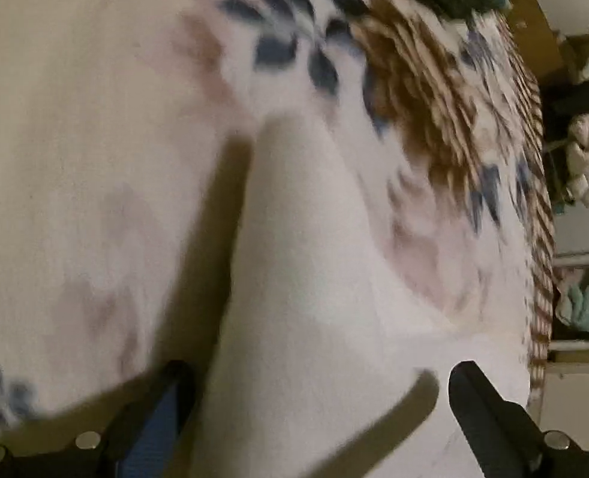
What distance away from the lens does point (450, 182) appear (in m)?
0.221

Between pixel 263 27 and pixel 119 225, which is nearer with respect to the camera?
pixel 119 225

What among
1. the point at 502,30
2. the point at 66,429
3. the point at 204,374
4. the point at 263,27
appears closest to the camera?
the point at 66,429

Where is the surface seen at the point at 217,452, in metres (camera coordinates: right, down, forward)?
(-0.024, 0.063, 0.096)

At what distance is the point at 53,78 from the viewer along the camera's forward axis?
0.084m

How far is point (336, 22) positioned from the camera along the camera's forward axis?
16.7 cm

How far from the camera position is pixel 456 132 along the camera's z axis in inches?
9.37

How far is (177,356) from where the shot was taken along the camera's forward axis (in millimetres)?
109

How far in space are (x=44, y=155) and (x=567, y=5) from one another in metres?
2.438

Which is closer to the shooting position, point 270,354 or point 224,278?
point 270,354

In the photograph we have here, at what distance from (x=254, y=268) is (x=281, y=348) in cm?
2.4

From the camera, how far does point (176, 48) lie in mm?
110

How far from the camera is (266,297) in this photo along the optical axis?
0.340ft

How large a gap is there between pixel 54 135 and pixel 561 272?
2833mm

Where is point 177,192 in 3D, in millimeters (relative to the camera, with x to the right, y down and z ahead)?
(-36, -15, 110)

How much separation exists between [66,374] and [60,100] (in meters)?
0.079

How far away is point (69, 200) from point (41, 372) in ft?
0.166

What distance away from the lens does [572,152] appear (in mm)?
1286

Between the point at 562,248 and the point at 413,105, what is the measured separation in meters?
2.600

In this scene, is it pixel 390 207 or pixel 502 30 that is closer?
pixel 390 207

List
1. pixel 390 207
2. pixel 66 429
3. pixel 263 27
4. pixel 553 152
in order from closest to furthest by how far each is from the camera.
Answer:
pixel 66 429 → pixel 263 27 → pixel 390 207 → pixel 553 152

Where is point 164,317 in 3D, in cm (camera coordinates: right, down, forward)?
(-4.1, 2.4, 10.8)

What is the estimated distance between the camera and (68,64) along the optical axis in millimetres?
86
